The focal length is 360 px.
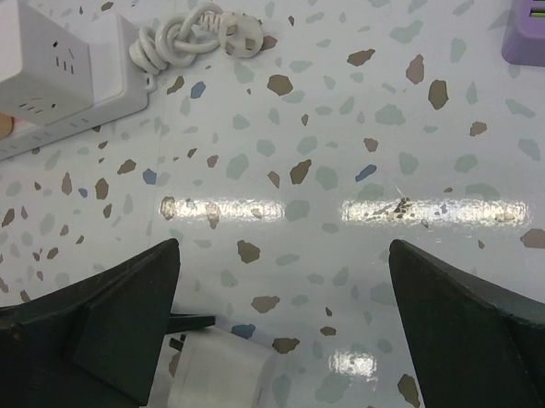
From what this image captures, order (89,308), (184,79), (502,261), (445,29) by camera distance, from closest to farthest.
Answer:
(89,308)
(502,261)
(445,29)
(184,79)

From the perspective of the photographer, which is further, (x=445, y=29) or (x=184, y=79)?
(x=184, y=79)

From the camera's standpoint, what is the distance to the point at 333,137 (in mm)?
255

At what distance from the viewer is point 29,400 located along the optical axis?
0.068m

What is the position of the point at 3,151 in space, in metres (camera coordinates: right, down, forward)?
(-0.250, -0.049, 0.343)

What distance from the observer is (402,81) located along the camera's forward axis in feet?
0.802

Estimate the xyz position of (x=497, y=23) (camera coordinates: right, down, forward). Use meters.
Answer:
(0.147, -0.118, 0.229)

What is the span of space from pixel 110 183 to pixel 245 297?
6.19 inches

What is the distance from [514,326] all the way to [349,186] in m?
0.184

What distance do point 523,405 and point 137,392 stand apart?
3.96 inches

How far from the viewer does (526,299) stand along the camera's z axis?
8.4 cm

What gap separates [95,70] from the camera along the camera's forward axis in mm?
298

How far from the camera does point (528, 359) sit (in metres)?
0.062

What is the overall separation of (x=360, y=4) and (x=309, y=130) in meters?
0.101

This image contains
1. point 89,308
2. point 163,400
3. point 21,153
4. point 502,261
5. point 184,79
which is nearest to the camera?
point 89,308

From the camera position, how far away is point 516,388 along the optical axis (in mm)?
65

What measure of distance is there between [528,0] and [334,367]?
24.7 cm

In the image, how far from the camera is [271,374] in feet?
0.794

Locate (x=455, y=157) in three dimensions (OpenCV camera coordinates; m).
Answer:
(0.117, -0.029, 0.226)

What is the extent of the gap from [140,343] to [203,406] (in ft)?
0.466

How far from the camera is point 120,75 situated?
28.8cm

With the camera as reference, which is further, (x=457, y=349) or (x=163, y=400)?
(x=163, y=400)

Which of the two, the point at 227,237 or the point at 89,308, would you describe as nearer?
the point at 89,308
